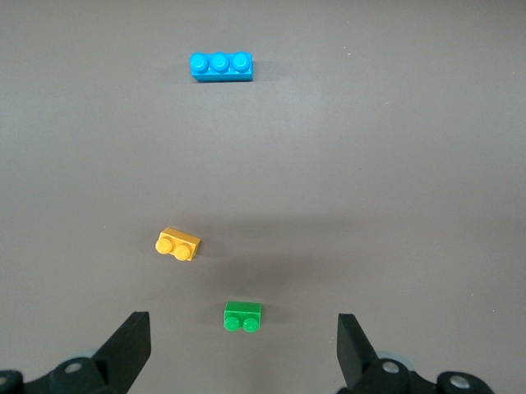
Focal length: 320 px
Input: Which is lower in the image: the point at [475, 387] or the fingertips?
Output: the point at [475, 387]
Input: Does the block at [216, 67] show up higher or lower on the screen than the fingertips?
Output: higher
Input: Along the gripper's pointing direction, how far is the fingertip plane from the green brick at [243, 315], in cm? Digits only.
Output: 36.6
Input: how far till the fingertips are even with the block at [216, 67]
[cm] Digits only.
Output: 33.5
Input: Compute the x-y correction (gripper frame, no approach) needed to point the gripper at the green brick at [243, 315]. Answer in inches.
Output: 1.1 left / 6.6 down
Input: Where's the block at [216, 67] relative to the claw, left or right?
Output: left
